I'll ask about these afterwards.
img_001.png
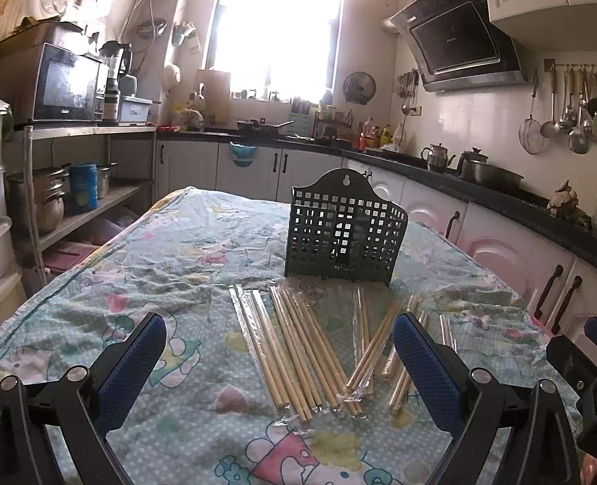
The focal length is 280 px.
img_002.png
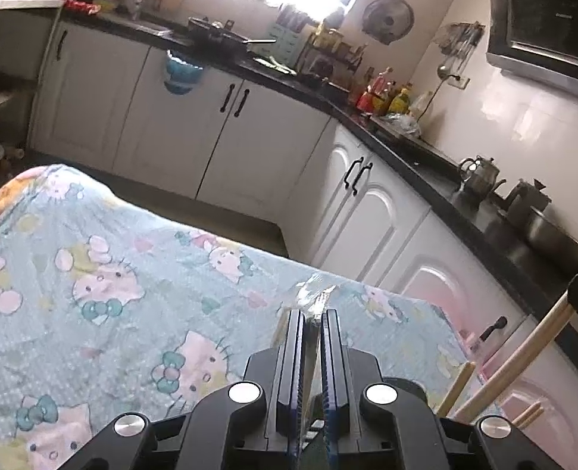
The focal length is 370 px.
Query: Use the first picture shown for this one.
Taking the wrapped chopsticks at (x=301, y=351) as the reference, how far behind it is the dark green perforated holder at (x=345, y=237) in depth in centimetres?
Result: 14.8
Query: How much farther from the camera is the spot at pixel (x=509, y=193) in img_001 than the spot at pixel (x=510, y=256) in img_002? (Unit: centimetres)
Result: 27.3
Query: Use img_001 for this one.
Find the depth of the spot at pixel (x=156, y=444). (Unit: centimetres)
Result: 14.1
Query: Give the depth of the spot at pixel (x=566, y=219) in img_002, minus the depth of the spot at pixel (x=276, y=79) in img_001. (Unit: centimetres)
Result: -119.0
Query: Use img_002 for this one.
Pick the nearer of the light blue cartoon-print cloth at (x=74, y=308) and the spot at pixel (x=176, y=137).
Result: light blue cartoon-print cloth at (x=74, y=308)
